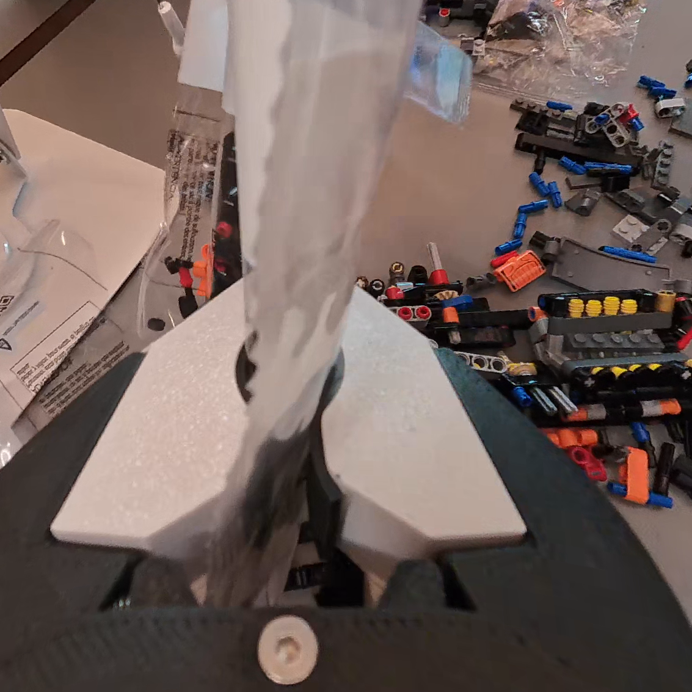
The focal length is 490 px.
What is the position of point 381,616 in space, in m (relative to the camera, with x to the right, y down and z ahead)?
(0.003, 0.028, 0.055)

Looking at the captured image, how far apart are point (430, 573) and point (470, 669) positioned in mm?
12

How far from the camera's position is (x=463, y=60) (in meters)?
0.294

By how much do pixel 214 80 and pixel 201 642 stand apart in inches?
5.31

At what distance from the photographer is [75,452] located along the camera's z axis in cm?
7.2

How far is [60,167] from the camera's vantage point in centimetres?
27.9

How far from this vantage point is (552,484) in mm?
75

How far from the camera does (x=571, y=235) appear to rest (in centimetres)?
28.9

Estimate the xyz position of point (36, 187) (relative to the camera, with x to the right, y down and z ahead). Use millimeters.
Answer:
(-189, -97, 273)

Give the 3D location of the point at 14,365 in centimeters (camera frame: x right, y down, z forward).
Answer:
(-16.7, 0.9, 23.0)

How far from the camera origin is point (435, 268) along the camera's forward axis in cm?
24.5

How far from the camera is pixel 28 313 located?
24.1 centimetres

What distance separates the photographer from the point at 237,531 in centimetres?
7.3

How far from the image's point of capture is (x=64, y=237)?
0.261 metres
